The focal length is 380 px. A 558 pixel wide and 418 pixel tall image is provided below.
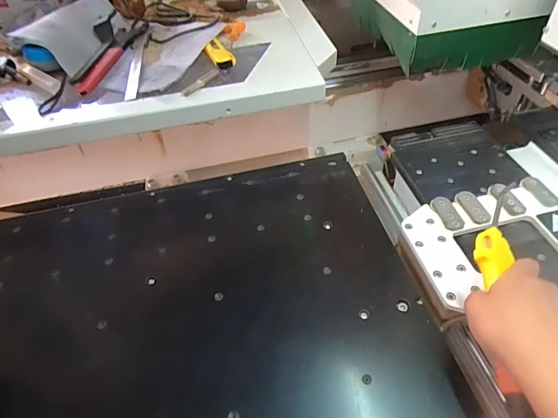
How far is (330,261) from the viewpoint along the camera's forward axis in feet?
1.662

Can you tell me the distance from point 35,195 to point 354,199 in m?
0.850

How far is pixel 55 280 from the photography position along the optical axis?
52.5 cm

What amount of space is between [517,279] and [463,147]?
350mm

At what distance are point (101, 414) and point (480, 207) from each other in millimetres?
538

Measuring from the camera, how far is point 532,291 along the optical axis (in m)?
0.326

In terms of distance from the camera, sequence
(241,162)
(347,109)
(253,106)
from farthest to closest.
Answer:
(241,162) > (347,109) > (253,106)

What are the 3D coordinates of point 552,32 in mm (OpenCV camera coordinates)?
(440, -285, 600)

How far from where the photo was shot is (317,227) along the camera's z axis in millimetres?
547

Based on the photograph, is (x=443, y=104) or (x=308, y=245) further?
(x=443, y=104)

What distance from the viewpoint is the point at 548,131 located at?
2.107 ft

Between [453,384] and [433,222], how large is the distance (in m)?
0.207

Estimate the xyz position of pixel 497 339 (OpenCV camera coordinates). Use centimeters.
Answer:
(18.0, 10.7, 30.9)

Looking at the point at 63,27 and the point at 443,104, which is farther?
the point at 443,104

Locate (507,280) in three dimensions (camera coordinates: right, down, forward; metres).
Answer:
(0.210, 0.066, 0.343)

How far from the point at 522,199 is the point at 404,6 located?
37.4 cm

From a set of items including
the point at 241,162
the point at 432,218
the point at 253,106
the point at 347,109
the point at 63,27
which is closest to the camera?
the point at 432,218

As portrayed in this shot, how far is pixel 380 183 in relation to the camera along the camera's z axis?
0.669m

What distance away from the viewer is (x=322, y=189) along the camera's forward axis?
0.594 meters

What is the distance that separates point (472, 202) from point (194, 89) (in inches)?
16.93

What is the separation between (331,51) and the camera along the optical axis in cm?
62.4

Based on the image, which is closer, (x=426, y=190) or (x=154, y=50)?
(x=426, y=190)

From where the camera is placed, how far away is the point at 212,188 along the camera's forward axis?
0.626 m
